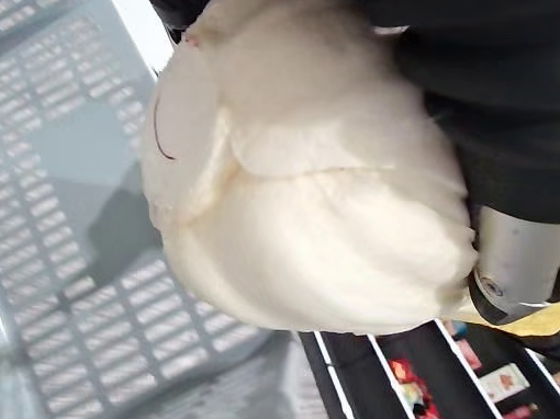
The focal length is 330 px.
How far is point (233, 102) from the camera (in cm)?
8.0
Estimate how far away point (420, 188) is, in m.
0.079
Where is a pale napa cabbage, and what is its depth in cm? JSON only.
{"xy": [303, 183], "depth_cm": 7.8}
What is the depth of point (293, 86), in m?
0.077
